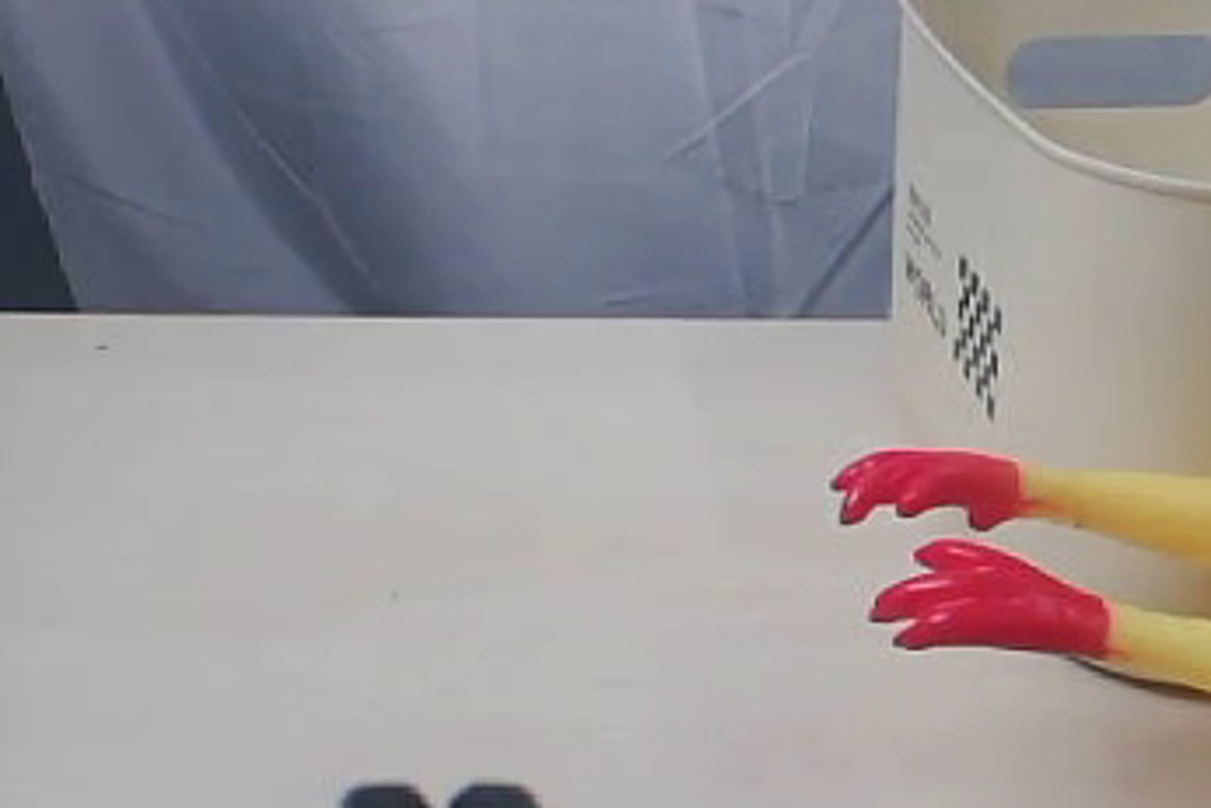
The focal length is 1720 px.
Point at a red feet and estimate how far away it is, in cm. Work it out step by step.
Location: (978, 596)
Opposite edges: (991, 645), (995, 550)
Span in pixels = sqrt((995 - 991)**2 + (645 - 550)**2) = 95 px
Real span ~ 2.0 cm
Distance = focal length * real span / span in pixels = 1720 * 2.0 / 95 = 36.2 cm
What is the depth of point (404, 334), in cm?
68.8
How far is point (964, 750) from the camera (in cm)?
44.5
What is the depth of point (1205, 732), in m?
0.450
